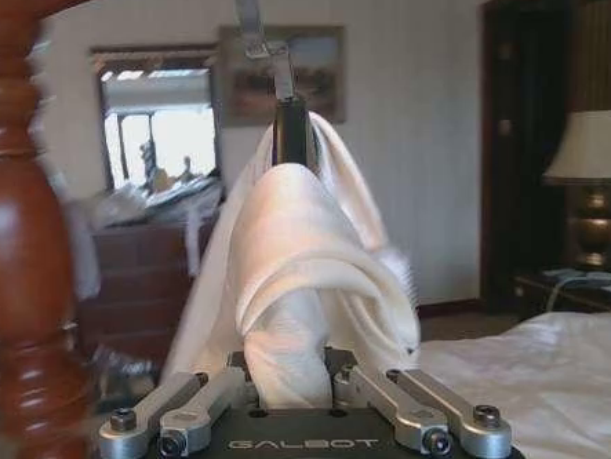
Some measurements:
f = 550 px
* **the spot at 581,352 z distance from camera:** 5 feet.
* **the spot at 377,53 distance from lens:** 12 feet.
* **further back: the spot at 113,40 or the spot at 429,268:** The spot at 429,268.
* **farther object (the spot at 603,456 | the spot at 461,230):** The spot at 461,230.
